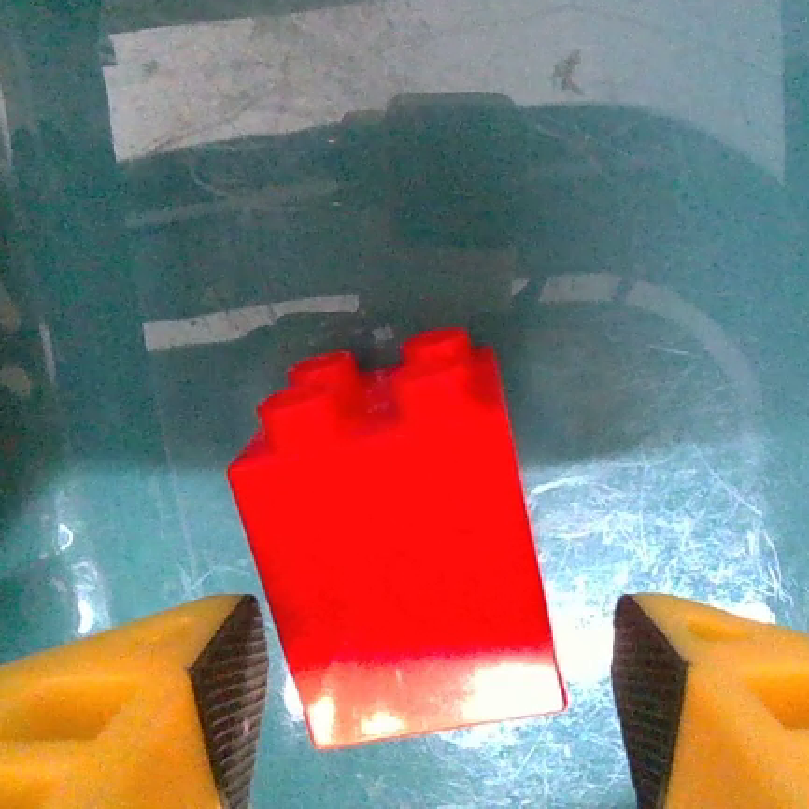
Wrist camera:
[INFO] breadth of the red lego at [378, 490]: 31 mm
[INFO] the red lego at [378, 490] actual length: 47 mm
